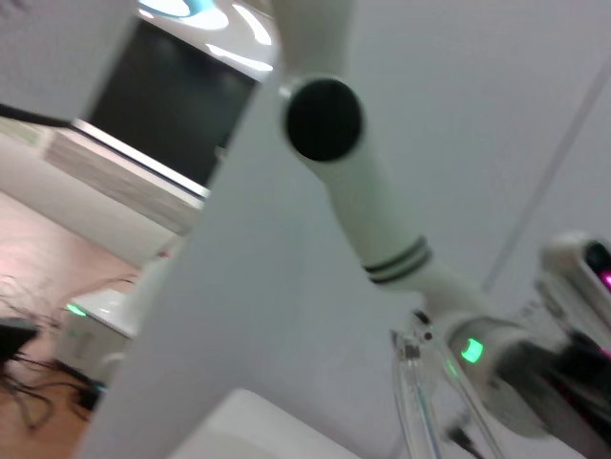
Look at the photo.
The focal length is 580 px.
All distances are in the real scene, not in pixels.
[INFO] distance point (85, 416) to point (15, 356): 1.0 feet
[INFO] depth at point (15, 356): 5.9 feet
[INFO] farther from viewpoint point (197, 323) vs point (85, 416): Point (85, 416)
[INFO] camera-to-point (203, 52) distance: 12.8 feet
